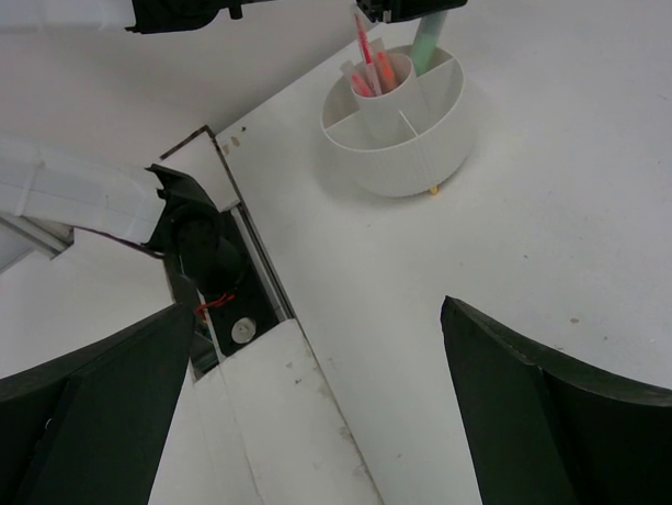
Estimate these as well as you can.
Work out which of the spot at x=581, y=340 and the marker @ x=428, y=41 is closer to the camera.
The spot at x=581, y=340
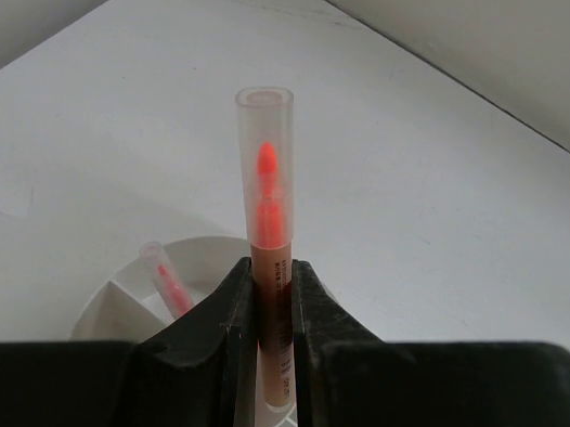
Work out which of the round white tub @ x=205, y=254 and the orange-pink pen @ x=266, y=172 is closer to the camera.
The orange-pink pen
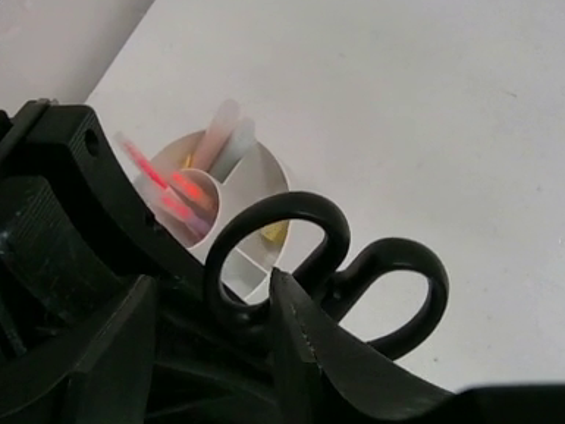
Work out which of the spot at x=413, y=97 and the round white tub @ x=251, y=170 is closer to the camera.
The round white tub @ x=251, y=170
